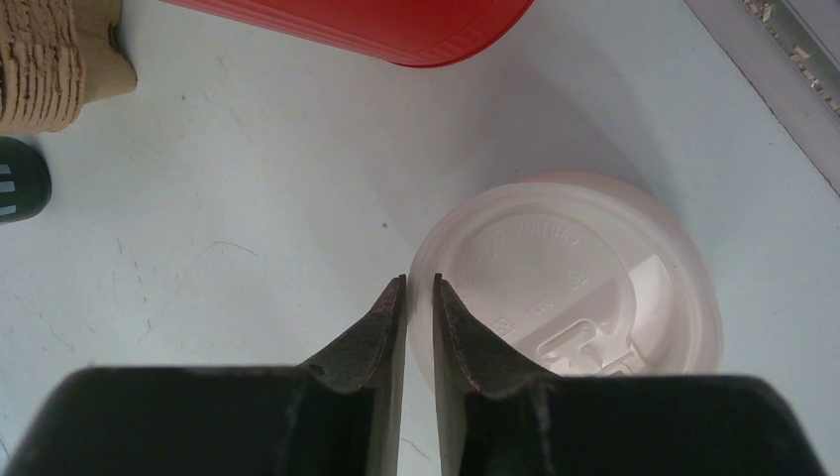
sideways move to the white lid: Right: 51 millimeters.
